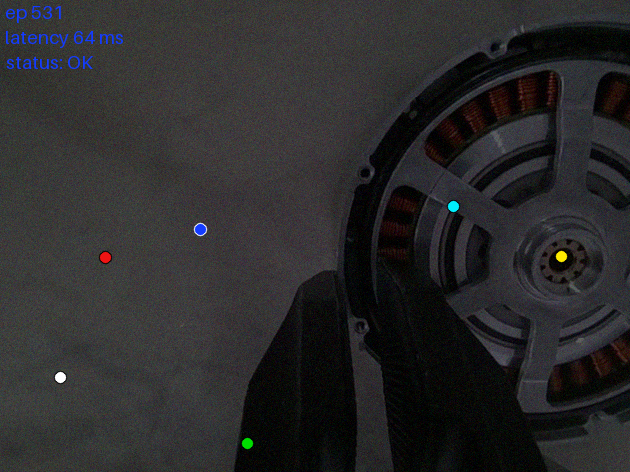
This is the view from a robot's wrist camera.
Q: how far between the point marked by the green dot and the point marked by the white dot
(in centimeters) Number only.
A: 8.4
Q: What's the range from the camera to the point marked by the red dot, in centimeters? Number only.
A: 11.7
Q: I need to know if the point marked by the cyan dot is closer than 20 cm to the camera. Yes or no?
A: yes
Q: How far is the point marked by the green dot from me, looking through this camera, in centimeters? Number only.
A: 5.9
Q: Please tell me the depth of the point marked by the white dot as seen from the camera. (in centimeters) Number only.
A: 11.9
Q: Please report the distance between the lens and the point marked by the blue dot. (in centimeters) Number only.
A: 12.1
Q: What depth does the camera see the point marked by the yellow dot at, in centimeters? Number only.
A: 11.0
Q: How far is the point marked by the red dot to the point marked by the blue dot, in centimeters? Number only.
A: 2.5
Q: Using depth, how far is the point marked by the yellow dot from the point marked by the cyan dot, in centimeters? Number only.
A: 2.9
